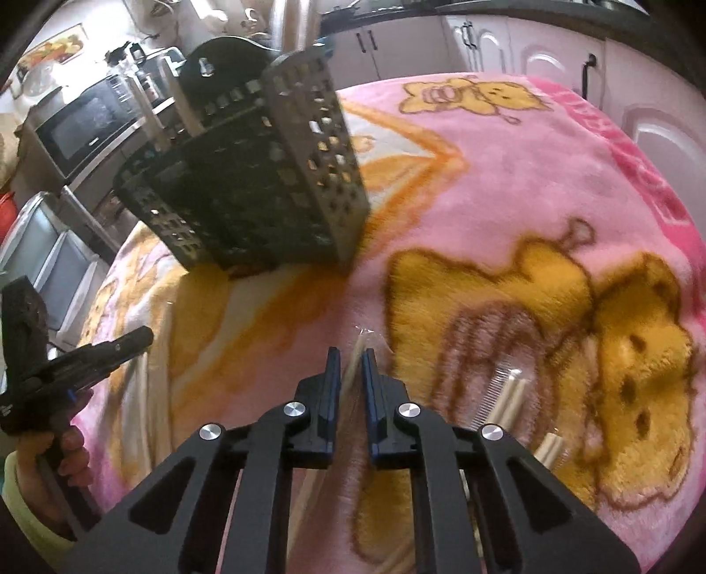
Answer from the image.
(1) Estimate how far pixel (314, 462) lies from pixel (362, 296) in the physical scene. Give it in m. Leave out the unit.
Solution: 0.097
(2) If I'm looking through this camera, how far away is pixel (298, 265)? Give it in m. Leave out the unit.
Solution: 0.176
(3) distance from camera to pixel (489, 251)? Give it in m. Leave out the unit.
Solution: 0.137
